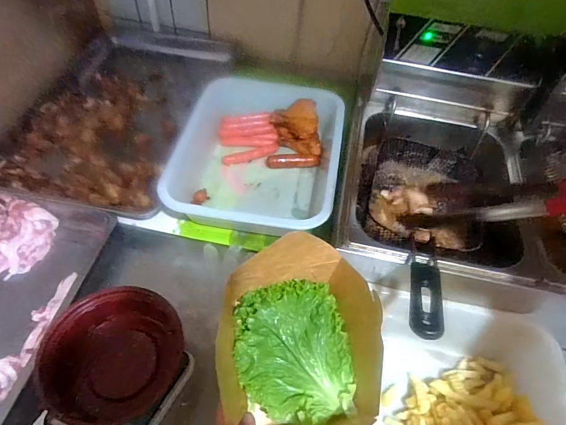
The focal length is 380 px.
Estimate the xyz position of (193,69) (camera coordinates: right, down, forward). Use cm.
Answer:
(-25.8, -41.1, 110.2)

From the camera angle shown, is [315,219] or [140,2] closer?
[315,219]

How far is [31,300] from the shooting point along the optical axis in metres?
0.617

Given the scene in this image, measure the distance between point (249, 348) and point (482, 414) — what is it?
0.337 metres

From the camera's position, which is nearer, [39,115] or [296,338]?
[296,338]

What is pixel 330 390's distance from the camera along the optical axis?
434 millimetres

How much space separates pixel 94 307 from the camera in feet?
1.740

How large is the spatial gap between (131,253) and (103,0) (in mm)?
709

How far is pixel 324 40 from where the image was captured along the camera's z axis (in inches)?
37.67

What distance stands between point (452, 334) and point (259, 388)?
339 mm

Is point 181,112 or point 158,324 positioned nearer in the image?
point 158,324

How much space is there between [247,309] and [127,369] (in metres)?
0.206

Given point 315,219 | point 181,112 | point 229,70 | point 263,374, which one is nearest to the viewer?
point 263,374

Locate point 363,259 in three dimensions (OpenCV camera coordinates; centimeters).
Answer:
(12.0, 7.0, 57.5)

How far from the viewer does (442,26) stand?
2.158 ft

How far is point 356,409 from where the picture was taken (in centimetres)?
42.4

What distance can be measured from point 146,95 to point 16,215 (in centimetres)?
41.4

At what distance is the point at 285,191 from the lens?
0.774 metres

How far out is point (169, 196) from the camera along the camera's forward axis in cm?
64.5

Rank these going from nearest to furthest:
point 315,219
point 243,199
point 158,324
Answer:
point 158,324, point 315,219, point 243,199

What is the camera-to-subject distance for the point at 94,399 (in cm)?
49.7

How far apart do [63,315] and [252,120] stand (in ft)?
1.723

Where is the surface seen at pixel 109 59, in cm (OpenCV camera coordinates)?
(-46.8, -41.2, 103.2)
